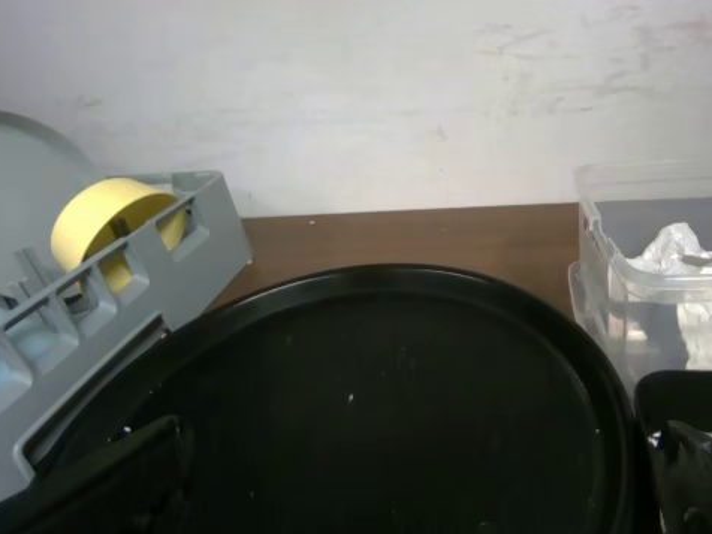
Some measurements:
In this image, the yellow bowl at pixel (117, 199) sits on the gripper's left.
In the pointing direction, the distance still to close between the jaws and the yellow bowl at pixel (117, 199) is 31.6 centimeters.
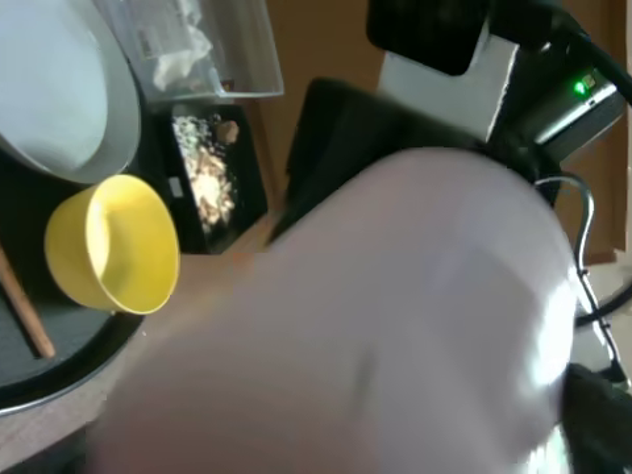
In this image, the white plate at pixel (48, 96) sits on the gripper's left.
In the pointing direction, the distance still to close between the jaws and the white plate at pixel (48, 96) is 29.2 centimeters.
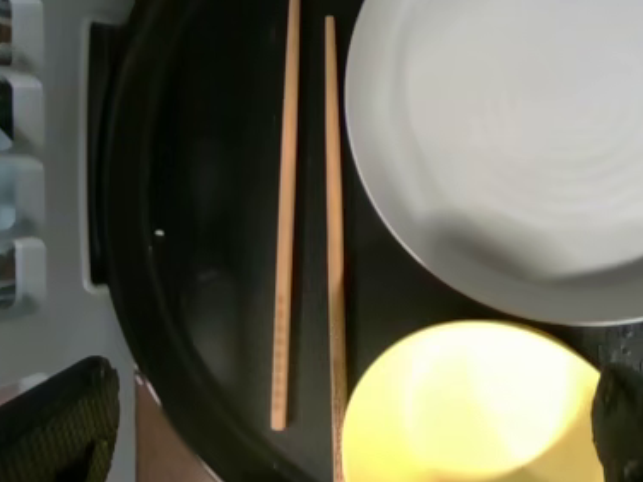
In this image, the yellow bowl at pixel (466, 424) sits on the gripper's right.
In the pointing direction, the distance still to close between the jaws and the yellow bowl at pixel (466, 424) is 11.6 centimeters.
